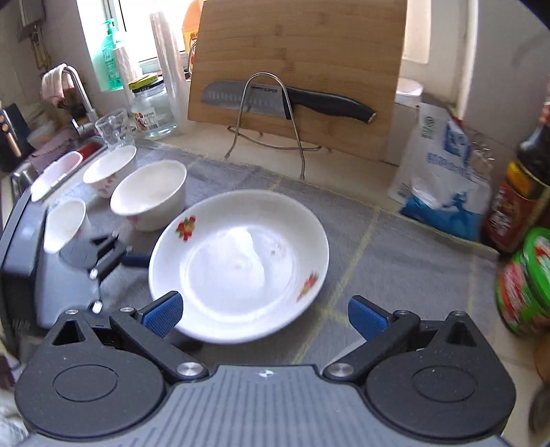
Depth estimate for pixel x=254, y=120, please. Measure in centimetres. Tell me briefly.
That's 36.5 cm.

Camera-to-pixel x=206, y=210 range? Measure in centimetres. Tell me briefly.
30.5 cm, roughly.

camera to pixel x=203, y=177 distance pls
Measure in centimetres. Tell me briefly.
Estimated at 40.3 cm.

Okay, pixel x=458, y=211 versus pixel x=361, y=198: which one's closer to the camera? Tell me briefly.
Pixel x=458, y=211 is nearer.

